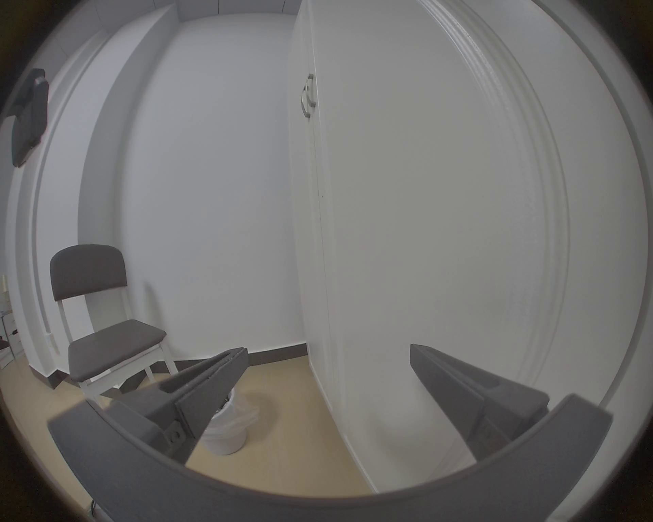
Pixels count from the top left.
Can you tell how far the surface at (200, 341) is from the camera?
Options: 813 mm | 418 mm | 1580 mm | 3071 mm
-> 813 mm
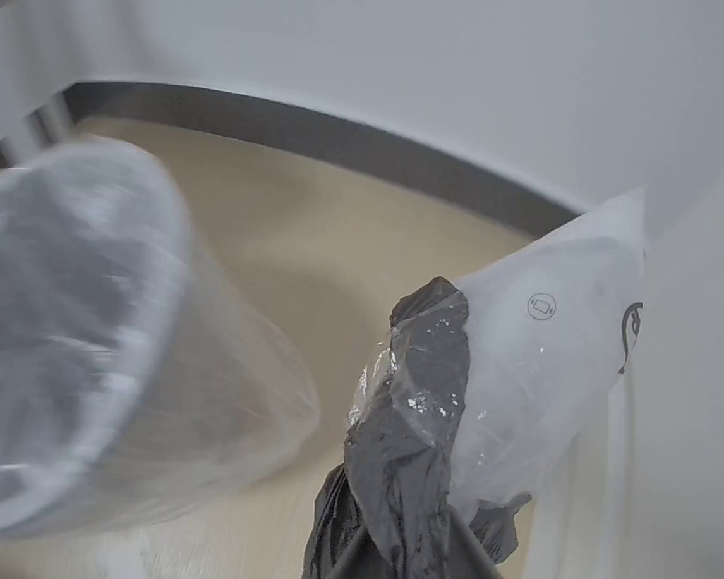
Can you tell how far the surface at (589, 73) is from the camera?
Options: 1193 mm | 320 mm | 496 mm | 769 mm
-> 320 mm
